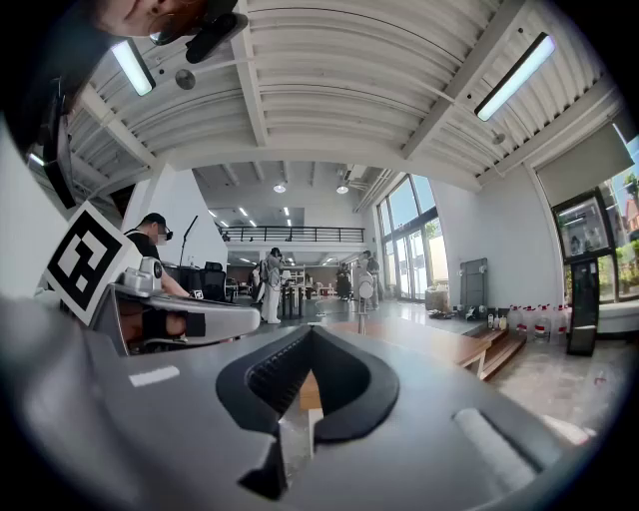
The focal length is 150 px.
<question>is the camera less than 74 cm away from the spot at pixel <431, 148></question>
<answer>no</answer>
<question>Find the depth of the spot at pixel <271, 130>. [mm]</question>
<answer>1514 mm</answer>
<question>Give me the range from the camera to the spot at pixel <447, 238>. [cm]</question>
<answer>291.5 cm</answer>
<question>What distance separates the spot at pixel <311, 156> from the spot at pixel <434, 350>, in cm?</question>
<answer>216.4 cm</answer>
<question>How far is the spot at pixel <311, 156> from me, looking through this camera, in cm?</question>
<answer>168.5 cm</answer>
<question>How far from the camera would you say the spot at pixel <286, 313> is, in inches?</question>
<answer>140.1 in</answer>
